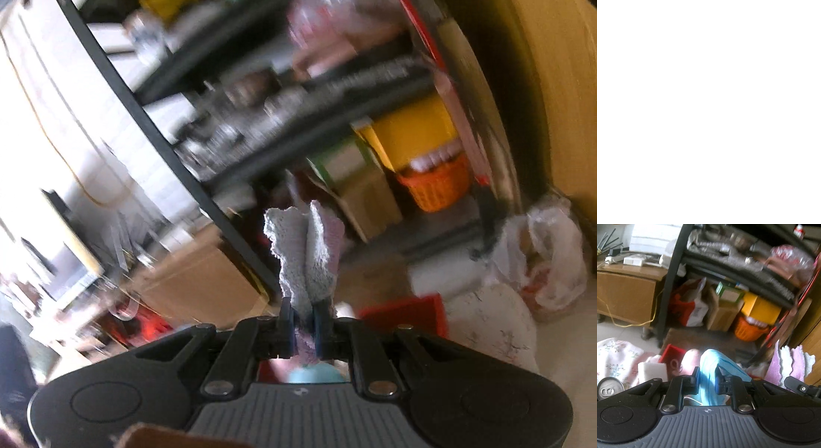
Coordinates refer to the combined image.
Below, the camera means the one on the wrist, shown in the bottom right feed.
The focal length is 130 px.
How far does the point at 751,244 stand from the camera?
396 millimetres

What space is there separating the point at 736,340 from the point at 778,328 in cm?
25.6

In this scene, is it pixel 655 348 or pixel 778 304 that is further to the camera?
pixel 655 348

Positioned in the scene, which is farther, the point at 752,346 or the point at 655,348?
the point at 752,346

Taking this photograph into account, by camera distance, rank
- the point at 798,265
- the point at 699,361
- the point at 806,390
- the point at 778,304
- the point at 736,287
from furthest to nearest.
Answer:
1. the point at 736,287
2. the point at 778,304
3. the point at 798,265
4. the point at 699,361
5. the point at 806,390

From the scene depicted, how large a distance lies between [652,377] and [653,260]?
526 mm

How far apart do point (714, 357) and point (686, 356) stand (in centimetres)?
15.0

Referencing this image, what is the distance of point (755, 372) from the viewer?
2.024ft

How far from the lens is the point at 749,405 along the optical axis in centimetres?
5.9

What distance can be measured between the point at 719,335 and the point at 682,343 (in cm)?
31.2

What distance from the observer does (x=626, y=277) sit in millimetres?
404

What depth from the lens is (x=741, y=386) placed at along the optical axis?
0.081 m

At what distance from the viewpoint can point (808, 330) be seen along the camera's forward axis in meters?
0.597

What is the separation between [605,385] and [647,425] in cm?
16.4

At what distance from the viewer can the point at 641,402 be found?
0.058m

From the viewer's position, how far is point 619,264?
0.419m

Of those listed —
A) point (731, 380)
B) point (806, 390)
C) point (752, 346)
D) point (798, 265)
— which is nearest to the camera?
point (731, 380)

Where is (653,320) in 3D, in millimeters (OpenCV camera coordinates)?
(-254, -71, 556)

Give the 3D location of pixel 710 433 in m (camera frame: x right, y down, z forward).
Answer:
(0.001, 0.040, 0.042)

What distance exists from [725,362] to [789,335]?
58.7cm

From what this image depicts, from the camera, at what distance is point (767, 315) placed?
0.592 metres

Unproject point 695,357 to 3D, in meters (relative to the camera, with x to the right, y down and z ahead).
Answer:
(-0.028, 0.044, 0.267)

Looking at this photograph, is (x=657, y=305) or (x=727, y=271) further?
(x=657, y=305)
